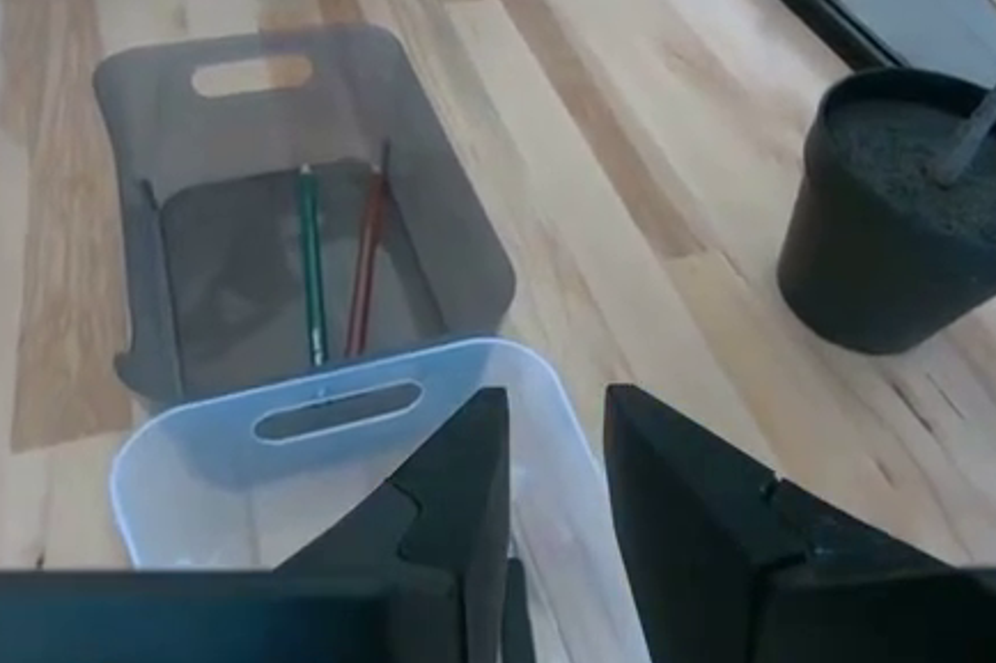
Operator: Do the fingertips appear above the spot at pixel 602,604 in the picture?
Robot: yes
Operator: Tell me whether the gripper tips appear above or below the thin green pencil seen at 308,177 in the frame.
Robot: below
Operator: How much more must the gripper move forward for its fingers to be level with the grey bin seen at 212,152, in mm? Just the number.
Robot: 293
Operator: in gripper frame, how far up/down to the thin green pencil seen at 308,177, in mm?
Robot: down by 34
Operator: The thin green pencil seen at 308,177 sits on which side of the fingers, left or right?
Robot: left
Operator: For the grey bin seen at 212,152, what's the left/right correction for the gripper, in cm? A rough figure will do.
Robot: left by 15
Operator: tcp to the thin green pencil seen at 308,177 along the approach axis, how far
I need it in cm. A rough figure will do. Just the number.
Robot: 31
